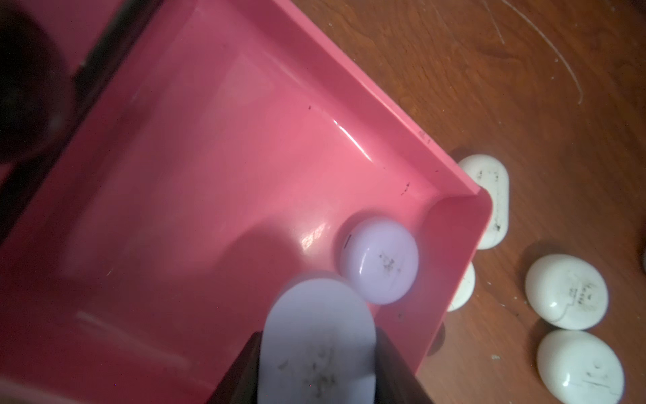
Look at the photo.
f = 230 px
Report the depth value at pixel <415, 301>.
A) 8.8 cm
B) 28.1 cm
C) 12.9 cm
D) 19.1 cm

C)

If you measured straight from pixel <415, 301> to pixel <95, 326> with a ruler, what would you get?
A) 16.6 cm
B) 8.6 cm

A)

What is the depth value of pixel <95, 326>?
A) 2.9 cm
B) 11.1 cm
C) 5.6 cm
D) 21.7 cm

B)

